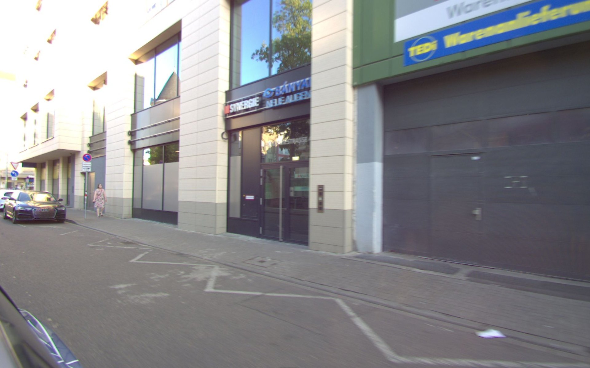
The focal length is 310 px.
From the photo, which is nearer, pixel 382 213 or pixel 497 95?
pixel 497 95

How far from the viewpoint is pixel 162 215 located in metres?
14.0

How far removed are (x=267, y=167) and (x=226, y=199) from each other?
2280 mm

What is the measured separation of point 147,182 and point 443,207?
13304 mm

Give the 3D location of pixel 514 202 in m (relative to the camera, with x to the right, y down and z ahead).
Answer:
(4.19, 0.35, 5.72)

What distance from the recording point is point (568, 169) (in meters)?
5.26

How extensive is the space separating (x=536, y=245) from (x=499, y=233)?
1.85 ft

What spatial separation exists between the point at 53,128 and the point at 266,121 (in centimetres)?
1904

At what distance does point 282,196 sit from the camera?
9031mm

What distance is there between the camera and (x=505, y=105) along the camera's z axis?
584 centimetres

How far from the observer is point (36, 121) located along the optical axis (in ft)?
88.8

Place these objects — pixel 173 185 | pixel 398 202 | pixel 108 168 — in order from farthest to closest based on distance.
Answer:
pixel 108 168 → pixel 173 185 → pixel 398 202

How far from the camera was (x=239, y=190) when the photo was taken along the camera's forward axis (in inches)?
419

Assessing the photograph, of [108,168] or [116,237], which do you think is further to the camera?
[108,168]

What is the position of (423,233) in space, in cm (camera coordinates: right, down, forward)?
(294, 108, 678)

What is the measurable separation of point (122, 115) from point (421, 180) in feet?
50.8

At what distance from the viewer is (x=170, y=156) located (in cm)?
3592

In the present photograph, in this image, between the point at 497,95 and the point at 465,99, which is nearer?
the point at 497,95

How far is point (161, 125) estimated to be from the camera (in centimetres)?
1394

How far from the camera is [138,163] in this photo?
54.4ft

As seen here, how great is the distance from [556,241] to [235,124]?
28.6ft

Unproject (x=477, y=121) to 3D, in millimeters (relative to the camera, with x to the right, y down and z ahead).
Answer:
(3774, -1203, 6165)

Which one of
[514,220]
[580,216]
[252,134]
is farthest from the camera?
[252,134]
